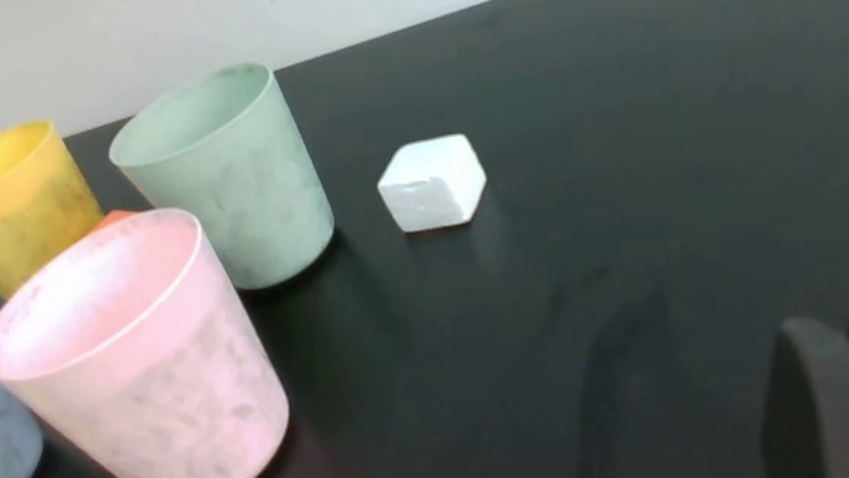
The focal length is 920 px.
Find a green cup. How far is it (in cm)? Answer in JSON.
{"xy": [216, 149], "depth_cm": 37.9}
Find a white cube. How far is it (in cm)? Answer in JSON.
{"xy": [432, 183], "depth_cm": 37.9}
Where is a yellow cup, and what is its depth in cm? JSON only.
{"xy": [43, 209], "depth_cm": 43.9}
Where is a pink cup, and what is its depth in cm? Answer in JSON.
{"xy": [128, 343], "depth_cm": 27.8}
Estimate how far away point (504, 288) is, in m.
0.345
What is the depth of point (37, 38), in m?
0.708
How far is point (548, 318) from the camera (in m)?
0.322
